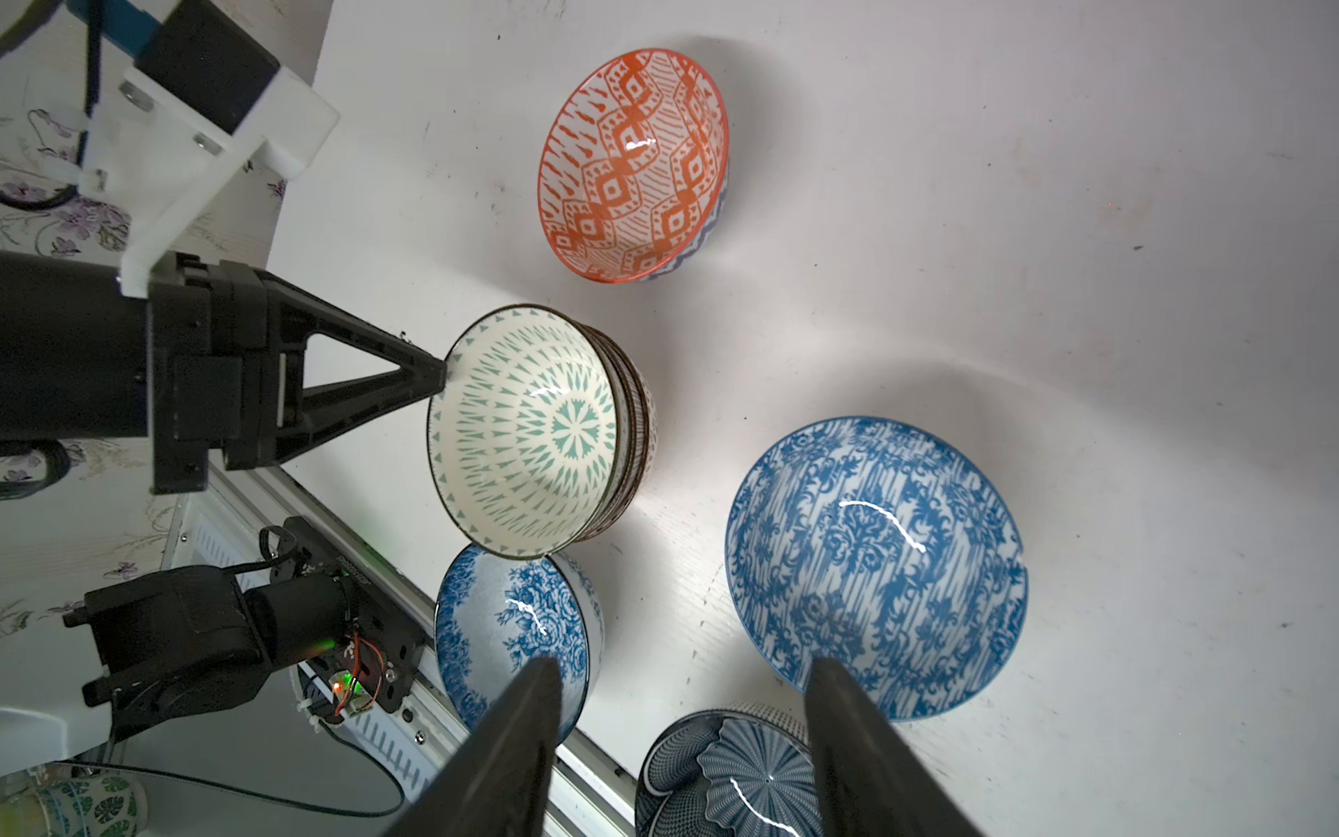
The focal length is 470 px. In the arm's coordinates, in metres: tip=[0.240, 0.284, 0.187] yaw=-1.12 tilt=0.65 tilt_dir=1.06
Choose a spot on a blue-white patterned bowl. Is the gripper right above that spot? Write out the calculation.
Blue-white patterned bowl: pixel (876, 573)
Spot straight below the gripper: (800, 538)
Offset right in the picture ≈ 0.036 m
Offset up in the picture ≈ -0.015 m
Picture right, in the arm's axes = (cos(yaw), sin(yaw)) = (cos(-1.12), sin(-1.12)) = (0.436, -0.900)
Picture up, in the arm's axes = (-sin(yaw), cos(yaw)) = (0.900, 0.436)
Move = offset right × picture right + offset up × picture up = 0.036 × (0.436, -0.900) + (-0.015) × (0.900, 0.436) = (0.002, -0.039) m
Target = tip + move = (0.240, 0.284) + (0.002, -0.039) = (0.242, 0.245) m
Length of the move = √(0.002² + (-0.039)²) = 0.039 m
Lined up (within 0.02 m)? 0.039 ≥ 0.02, so no
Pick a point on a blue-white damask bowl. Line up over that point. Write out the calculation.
Blue-white damask bowl: pixel (518, 612)
Spot straight below the gripper: (800, 538)
Offset right in the picture ≈ -0.190 m
Offset up in the picture ≈ -0.062 m
Picture right, in the arm's axes = (cos(yaw), sin(yaw)) = (cos(-1.12), sin(-1.12)) = (0.436, -0.900)
Picture up, in the arm's axes = (-sin(yaw), cos(yaw)) = (0.900, 0.436)
Move = offset right × picture right + offset up × picture up = -0.190 × (0.436, -0.900) + (-0.062) × (0.900, 0.436) = (-0.139, 0.144) m
Target = tip + move = (0.240, 0.284) + (-0.139, 0.144) = (0.101, 0.428) m
Length of the move = √((-0.139)² + 0.144²) = 0.200 m
Already lined up (within 0.02 m)? 0.200 ≥ 0.02, so no
